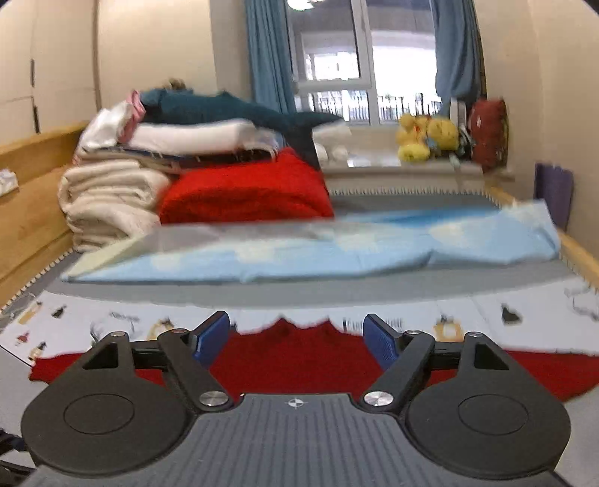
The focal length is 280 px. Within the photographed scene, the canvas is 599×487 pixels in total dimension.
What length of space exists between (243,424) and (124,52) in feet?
5.88

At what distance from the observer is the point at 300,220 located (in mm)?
825

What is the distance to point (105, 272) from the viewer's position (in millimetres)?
783

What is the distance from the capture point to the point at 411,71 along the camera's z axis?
1628 mm

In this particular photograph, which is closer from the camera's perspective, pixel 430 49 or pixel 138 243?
pixel 138 243

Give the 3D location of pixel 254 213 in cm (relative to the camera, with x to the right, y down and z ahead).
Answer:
(-12.4, -11.5, 82.0)

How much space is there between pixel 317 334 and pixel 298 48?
2.05m

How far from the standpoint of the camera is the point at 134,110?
0.86 meters

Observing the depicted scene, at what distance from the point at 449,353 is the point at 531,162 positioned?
58.10 inches

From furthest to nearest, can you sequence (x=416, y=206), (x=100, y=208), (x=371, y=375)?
(x=416, y=206)
(x=100, y=208)
(x=371, y=375)

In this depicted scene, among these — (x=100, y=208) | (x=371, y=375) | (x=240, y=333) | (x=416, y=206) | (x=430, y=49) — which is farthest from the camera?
(x=430, y=49)

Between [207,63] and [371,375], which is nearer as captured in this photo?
[371,375]

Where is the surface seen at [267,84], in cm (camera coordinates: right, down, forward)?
(-19.0, -107.0, 156.2)

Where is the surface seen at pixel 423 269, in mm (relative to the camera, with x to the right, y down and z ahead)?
(324, 43, 669)

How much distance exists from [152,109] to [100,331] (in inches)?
33.07

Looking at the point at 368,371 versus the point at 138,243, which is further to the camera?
the point at 138,243

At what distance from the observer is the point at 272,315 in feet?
1.93

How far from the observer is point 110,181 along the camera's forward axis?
87.4 centimetres

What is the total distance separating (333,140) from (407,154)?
356 millimetres

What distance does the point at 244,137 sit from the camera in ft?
2.82

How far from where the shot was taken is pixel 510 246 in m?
0.64

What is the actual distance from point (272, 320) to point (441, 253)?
17.95 inches

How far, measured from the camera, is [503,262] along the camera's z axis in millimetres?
624
